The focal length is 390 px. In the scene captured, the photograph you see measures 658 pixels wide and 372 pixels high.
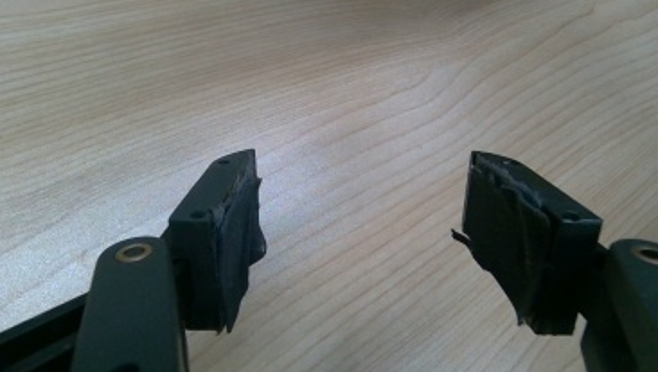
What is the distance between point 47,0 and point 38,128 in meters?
0.055

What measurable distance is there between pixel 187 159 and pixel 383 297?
87 millimetres

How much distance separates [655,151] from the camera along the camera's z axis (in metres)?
0.224

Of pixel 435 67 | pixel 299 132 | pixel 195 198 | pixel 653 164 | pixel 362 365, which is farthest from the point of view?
pixel 653 164

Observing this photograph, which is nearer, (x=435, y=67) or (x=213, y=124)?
(x=213, y=124)

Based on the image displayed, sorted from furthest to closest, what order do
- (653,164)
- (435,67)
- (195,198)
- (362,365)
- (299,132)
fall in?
(653,164) > (435,67) > (299,132) > (362,365) > (195,198)

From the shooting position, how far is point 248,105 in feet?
0.506

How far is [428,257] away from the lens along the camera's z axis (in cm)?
15.6

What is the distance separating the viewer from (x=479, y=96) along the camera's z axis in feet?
0.642

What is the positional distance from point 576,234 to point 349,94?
0.117 m

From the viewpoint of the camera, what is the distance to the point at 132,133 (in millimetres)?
136

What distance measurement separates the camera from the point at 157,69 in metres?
0.148

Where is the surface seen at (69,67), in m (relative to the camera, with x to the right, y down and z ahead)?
(-0.094, -0.043, 0.137)

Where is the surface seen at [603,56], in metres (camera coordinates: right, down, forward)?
(0.171, -0.081, 0.242)

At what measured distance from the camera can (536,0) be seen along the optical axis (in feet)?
0.791

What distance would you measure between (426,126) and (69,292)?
0.150 metres

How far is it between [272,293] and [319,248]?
2.3cm

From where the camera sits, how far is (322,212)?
0.487ft

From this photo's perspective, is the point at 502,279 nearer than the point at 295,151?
Yes

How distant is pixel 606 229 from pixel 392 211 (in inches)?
4.51

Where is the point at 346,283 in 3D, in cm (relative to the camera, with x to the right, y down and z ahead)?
(0.6, 3.5, 14.2)

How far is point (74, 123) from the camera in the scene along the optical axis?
131 millimetres
